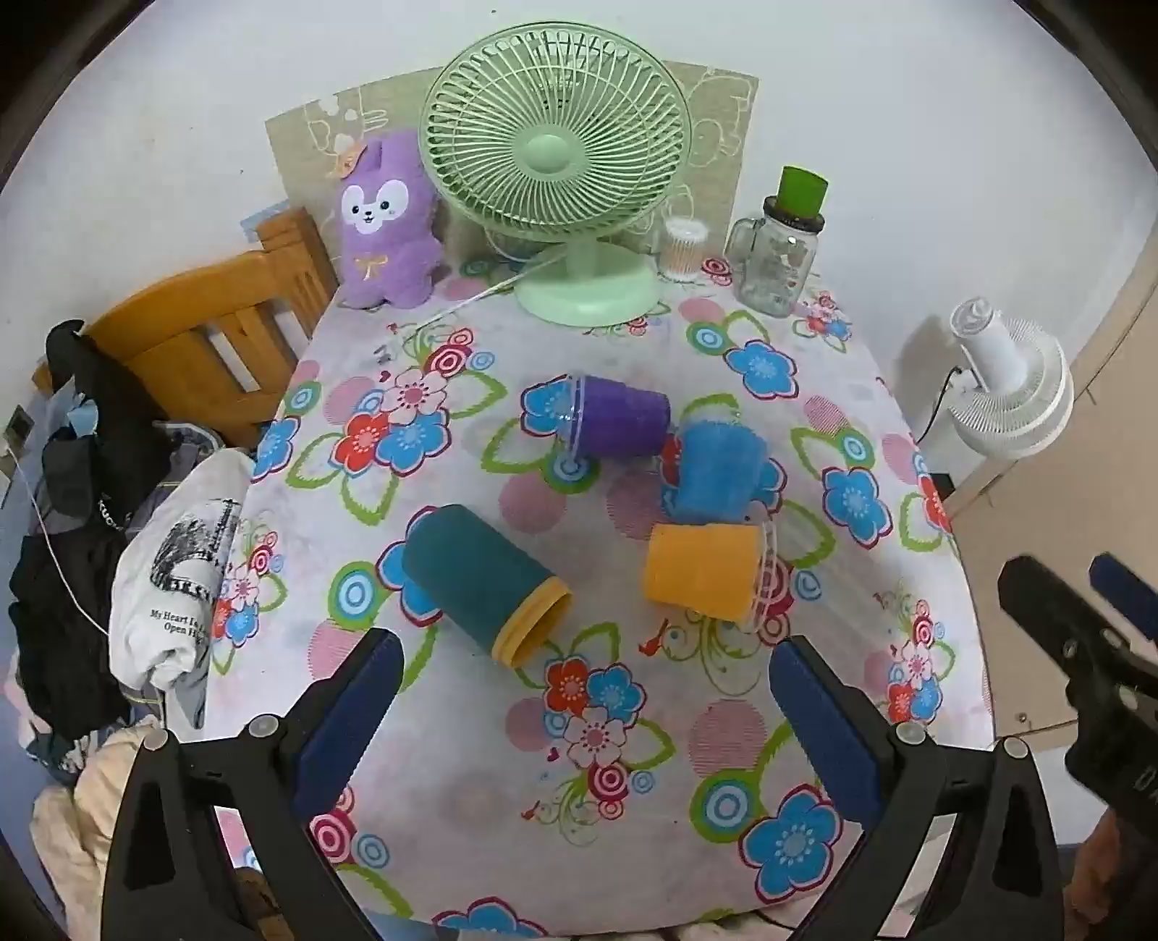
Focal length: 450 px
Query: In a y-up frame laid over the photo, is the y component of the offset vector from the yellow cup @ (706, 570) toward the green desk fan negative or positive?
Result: positive
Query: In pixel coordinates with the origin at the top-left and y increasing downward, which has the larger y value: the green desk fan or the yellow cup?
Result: the yellow cup
